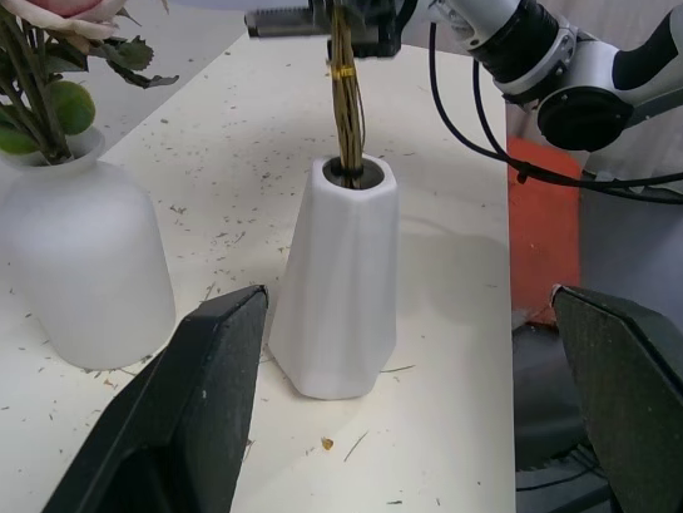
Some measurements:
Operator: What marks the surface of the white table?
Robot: Scattered bits of dried plant debris
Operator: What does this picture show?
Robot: Two white vases holding stems stand on a white table scattered with plant debris, with dark gripper jaws in the foreground and a robot arm behind.
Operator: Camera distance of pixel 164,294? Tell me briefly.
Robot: Maybe 29.7 cm.
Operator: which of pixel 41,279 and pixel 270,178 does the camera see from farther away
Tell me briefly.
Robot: That would be pixel 270,178.
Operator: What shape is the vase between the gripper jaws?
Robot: Tall, faceted and tapering upward
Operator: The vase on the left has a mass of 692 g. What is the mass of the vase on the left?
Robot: 692 g
